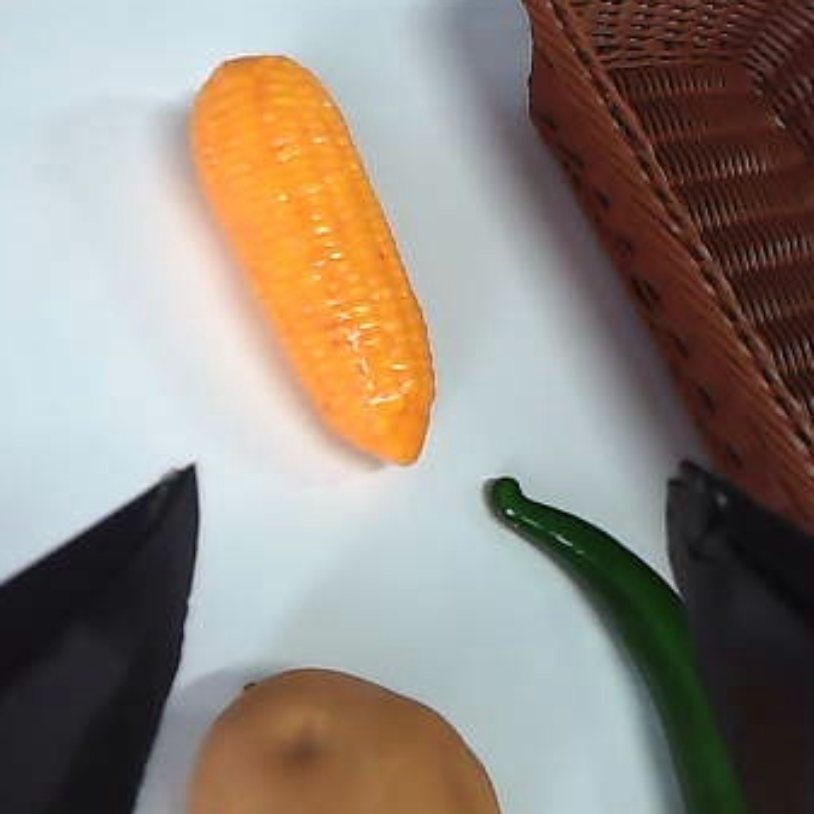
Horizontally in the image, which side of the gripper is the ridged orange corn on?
left
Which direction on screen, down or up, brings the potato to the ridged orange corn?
up
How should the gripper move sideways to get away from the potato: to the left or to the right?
right
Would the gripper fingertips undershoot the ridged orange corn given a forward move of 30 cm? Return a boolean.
False
